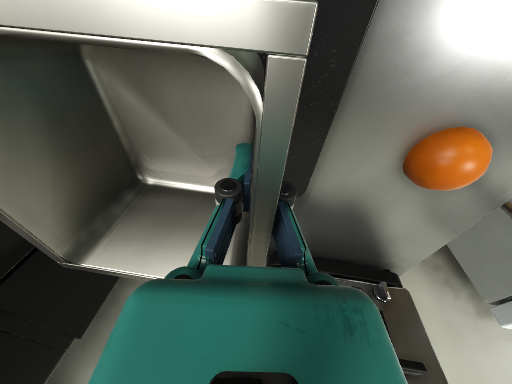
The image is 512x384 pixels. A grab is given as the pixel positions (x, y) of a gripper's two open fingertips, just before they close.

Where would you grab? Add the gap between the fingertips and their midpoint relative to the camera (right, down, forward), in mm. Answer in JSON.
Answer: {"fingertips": [[400, 183], [496, 126]], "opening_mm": 90, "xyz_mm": [203, -36, 212]}

